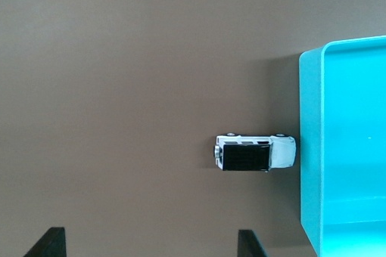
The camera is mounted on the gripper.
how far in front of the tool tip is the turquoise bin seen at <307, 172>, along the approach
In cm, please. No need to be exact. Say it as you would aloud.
twenty-eight centimetres
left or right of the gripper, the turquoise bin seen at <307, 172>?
right
